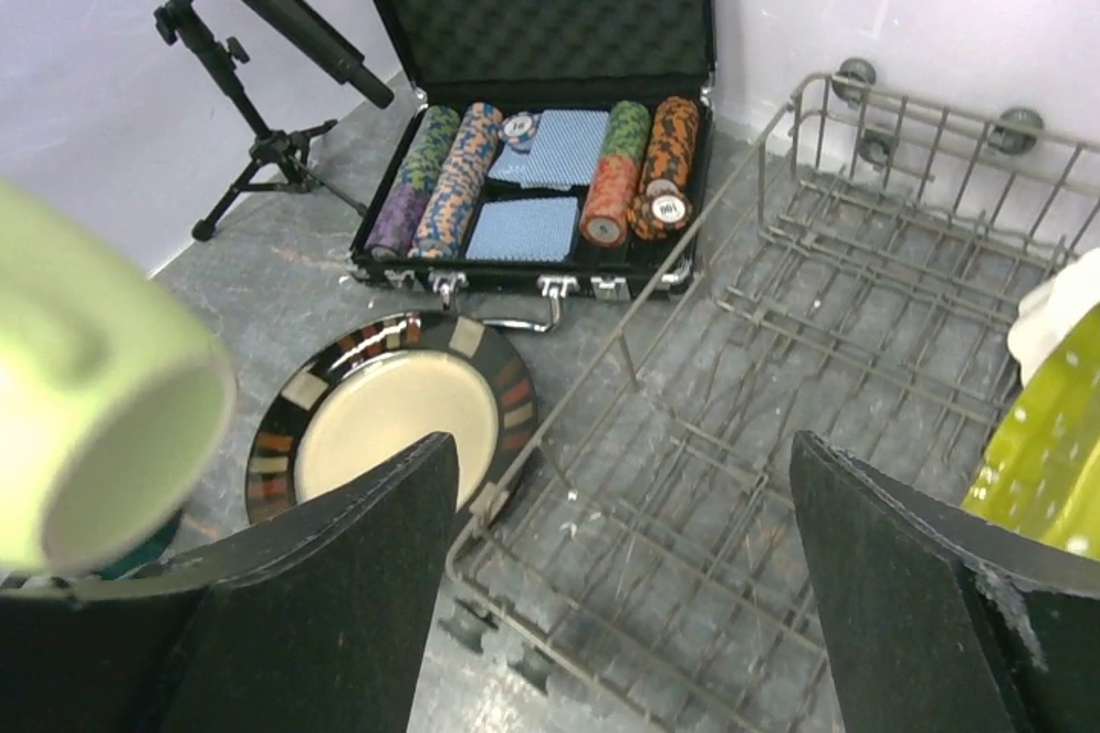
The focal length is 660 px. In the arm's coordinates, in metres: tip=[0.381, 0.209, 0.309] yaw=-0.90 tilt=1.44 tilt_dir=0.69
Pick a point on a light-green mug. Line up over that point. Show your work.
Light-green mug: at (109, 373)
Where the gripper would land: (702, 650)
Gap right in the image ≈ -0.097 m
Gap up in the image ≈ 0.003 m
Image right, in the arm's axes = (cos(yaw), sin(yaw)) = (cos(-0.90), sin(-0.90)) = (0.622, -0.783)
Image up, in the arm's axes = (-sin(yaw), cos(yaw)) = (0.783, 0.622)
Move = gap right · image right + gap up · image up = -0.097 · (0.622, -0.783) + 0.003 · (0.783, 0.622) = (-0.058, 0.078) m
Goal = tip + move = (0.381, 0.209) + (-0.058, 0.078) = (0.323, 0.287) m
Length of the move = √((-0.058)² + 0.078²) = 0.097 m
Lined up before the move (within 0.02 m)? 0.097 ≥ 0.02, so no
